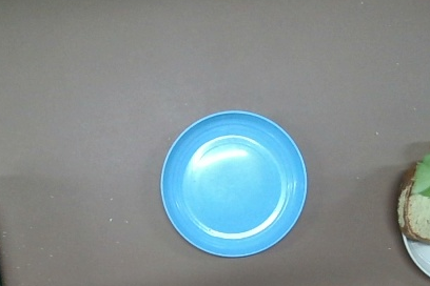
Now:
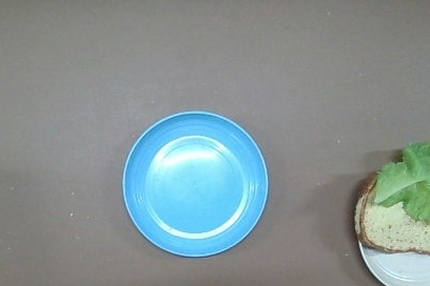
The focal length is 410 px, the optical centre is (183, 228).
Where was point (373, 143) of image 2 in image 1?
[413, 133]
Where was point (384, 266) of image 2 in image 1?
[429, 259]
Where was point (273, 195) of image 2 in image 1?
[312, 191]
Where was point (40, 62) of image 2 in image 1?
[74, 71]
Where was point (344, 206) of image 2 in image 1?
[386, 199]
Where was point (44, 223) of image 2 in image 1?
[85, 229]
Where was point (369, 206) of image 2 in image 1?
[413, 198]
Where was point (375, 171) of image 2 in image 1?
[416, 162]
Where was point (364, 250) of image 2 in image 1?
[408, 243]
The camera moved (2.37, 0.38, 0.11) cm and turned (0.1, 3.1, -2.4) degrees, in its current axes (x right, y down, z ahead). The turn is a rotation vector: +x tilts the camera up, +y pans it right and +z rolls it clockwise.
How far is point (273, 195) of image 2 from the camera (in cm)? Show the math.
Same point in image 1: (312, 191)
Lens distortion: small
Without the rotation = (312, 191) rotated by (-0.1, -3.1, 2.4) degrees = (289, 197)
Parallax in x = 289 − 273 = 16 px
Pixels from centre = 289 − 183 = 106 px
Depth = (focal length × move right − pixels from centre × move ahead) / parallax = (410 × 2.37 − 106 × 0.11) / 16 = (971.7 − 11.66) / 16 = 960.04 / 16 = 60.0 cm
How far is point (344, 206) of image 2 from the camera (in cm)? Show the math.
Same point in image 1: (386, 199)
Lens distortion: small
Without the rotation = (386, 199) rotated by (-0.1, -3.1, 2.4) degrees = (360, 208)
Parallax in x = 360 − 344 = 16 px
Pixels from centre = 360 − 183 = 177 px
Depth = (focal length × move right − pixels from centre × move ahead) / parallax = (410 × 2.37 − 177 × 0.11) / 16 = (971.7 − 19.47) / 16 = 952.23 / 16 = 59.5 cm
